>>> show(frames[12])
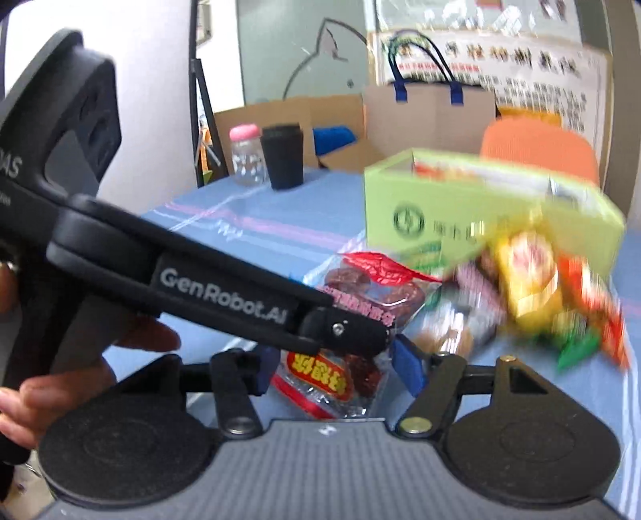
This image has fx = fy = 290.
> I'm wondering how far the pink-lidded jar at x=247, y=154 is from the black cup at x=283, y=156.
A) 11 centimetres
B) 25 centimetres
A) 11 centimetres
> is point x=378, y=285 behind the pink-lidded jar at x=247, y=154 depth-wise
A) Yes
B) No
B) No
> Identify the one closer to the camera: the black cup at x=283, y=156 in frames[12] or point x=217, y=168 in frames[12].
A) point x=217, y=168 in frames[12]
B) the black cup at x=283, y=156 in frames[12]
B) the black cup at x=283, y=156 in frames[12]
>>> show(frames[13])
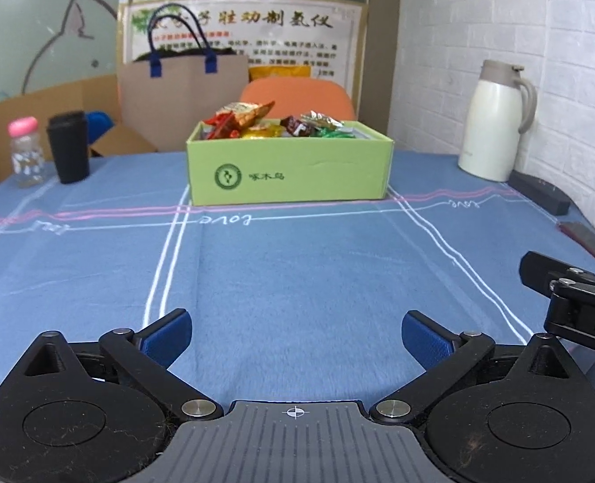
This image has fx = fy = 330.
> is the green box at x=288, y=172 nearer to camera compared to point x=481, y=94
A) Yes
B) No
A) Yes
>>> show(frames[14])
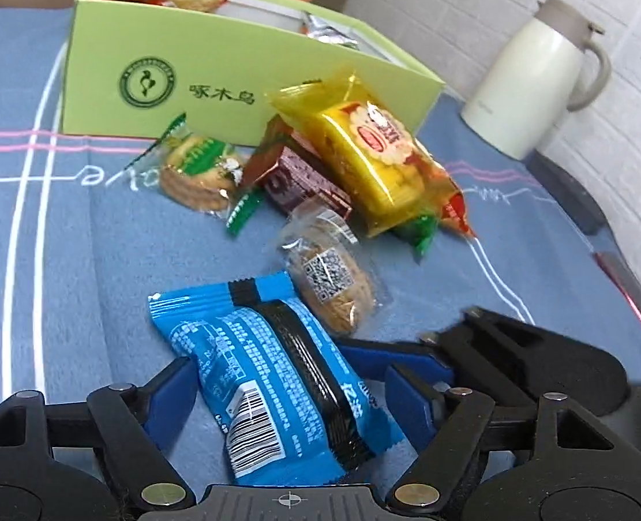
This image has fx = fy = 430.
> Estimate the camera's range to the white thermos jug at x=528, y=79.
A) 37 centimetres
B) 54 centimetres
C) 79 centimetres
B) 54 centimetres
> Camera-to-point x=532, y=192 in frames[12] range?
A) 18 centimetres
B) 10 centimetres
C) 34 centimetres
C) 34 centimetres
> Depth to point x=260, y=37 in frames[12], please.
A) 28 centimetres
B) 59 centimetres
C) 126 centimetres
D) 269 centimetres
C) 126 centimetres
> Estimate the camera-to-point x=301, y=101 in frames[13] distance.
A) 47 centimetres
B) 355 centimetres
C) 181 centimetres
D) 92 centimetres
D) 92 centimetres
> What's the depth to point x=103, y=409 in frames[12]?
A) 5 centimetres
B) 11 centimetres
A) 5 centimetres
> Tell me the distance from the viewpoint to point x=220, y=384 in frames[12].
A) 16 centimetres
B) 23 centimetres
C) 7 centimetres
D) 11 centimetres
C) 7 centimetres
